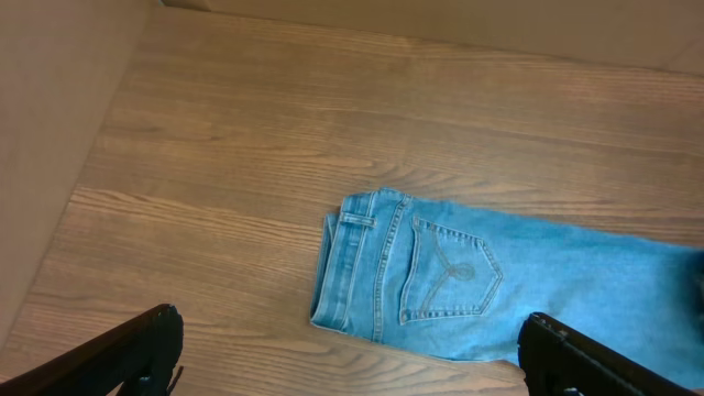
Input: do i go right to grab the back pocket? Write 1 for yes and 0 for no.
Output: 1
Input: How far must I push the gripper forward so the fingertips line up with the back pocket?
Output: 33.5 cm
